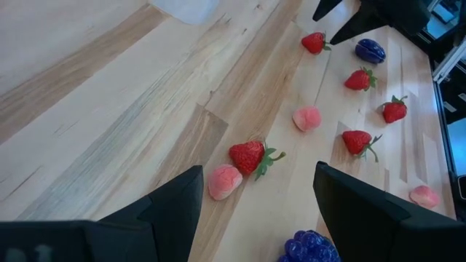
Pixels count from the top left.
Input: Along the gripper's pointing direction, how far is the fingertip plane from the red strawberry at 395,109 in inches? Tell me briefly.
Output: 10.6 in from the fingertips.
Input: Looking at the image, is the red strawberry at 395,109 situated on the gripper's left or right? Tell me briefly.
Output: Right, that's it.
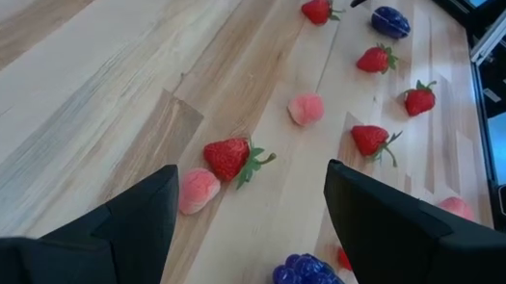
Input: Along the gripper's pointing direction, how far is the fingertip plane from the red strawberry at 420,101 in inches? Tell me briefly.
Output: 10.8 in from the fingertips.
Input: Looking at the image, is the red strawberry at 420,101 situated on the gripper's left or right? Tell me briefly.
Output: Right, that's it.
